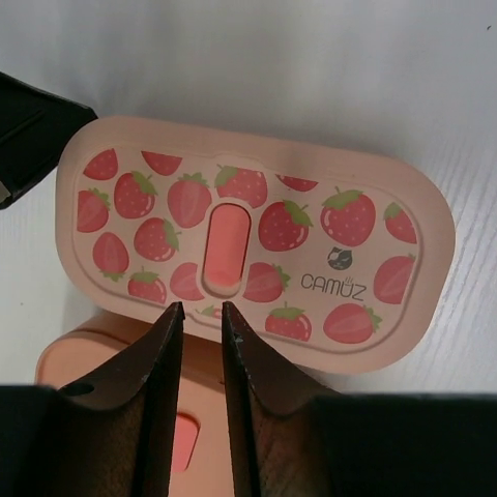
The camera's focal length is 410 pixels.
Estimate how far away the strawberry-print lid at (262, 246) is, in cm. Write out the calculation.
Physical size: about 18.6 cm
Endpoints: (56, 206), (444, 281)
Size in the image = sqrt((444 - 56)^2 + (281 - 206)^2) = 395 px
Distance from the camera = focal length * physical size / size in the image = 410 * 18.6 / 395 = 19.3 cm
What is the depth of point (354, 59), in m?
0.197
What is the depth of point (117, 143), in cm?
19.0
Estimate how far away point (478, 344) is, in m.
0.215
